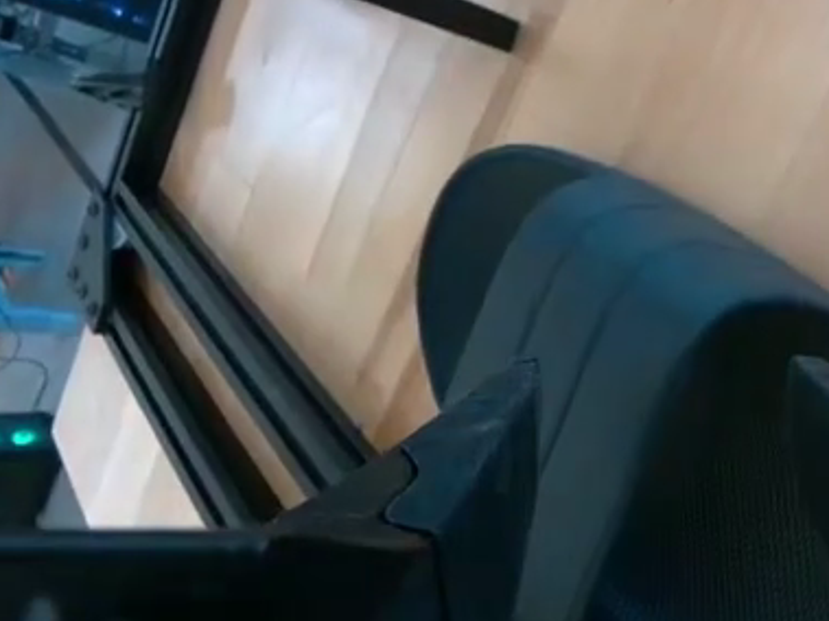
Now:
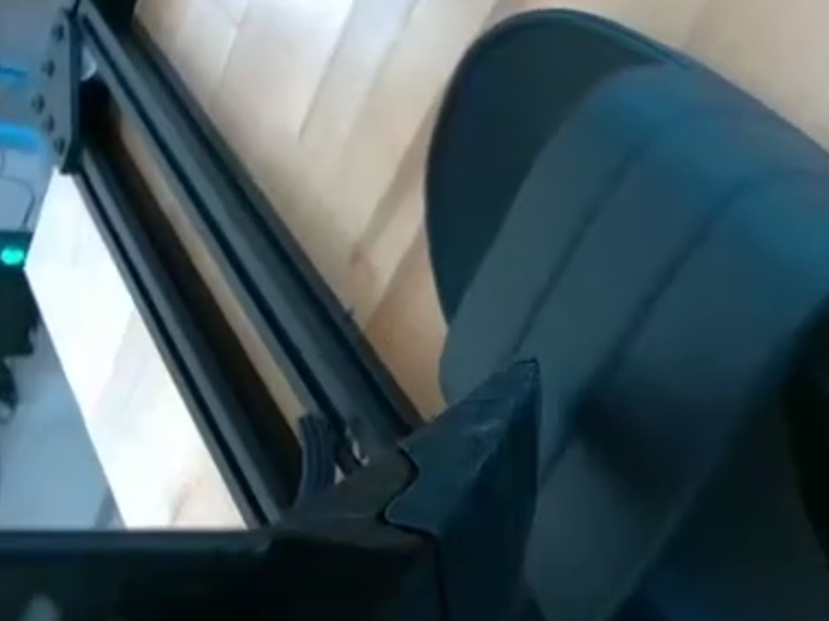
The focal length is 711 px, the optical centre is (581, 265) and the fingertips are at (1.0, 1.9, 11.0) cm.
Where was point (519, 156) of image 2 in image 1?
[488, 261]
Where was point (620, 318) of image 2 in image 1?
[567, 369]
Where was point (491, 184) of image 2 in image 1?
[470, 292]
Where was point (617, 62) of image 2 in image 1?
[563, 179]
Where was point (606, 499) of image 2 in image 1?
[561, 518]
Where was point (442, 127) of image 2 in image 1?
[427, 249]
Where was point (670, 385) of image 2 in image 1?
[607, 412]
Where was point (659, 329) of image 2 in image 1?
[594, 372]
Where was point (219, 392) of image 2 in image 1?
[239, 514]
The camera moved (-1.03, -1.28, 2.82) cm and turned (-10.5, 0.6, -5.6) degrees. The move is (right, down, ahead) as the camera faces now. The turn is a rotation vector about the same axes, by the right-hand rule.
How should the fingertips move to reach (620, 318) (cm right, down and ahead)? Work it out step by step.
In image 1: (567, 369)
Lens distortion: small
Corrected for the turn = (567, 369) rotated by (10.5, -0.6, 5.6) degrees = (556, 236)
Shift in y = 236 - 318 = -82 px
Pixels from centre = 236 - 265 = -29 px
Depth = (focal length * move down - pixels from centre * move ahead) / shift = (711 * (-1.28) - (-29) * 2.82) / (-82) = (-910.08 - (-81.78)) / (-82) = -828.3 / (-82) = 10.1 cm
Right of the camera = (x - centre x) * depth / focal length = (620 - 581) * 10.1 / 711 = 0.6 cm
Down from the camera = (y - centre y) * depth / focal length = (318 - 265) * 10.1 / 711 = 0.8 cm
Offset = (right, down, depth) - fingertips = (0.6, 0.8, 10.1) - (1.0, 1.9, 11.0) = (-0.4, -1.1, -0.9) cm
Between the fingers? maybe
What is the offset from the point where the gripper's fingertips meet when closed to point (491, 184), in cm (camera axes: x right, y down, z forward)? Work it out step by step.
In image 1: (470, 292)
Lens distortion: small
Corrected for the turn = (470, 292) rotated by (10.5, -0.6, 5.6) degrees = (465, 150)
Shift in y = 150 - 184 = -34 px
Pixels from centre = 150 - 265 = -115 px
Depth = (focal length * move down - pixels from centre * move ahead) / shift = (711 * (-1.28) - (-115) * 2.82) / (-34) = (-910.08 - (-324.3)) / (-34) = -585.78 / (-34) = 17.2 cm
Right of the camera = (x - centre x) * depth / focal length = (491 - 581) * 17.2 / 711 = -2.2 cm
Down from the camera = (y - centre y) * depth / focal length = (184 - 265) * 17.2 / 711 = -2.0 cm
Offset = (right, down, depth) - fingertips = (-2.2, -2.0, 17.2) - (1.0, 1.9, 11.0) = (-3.2, -3.9, 6.2) cm
Between the fingers? no
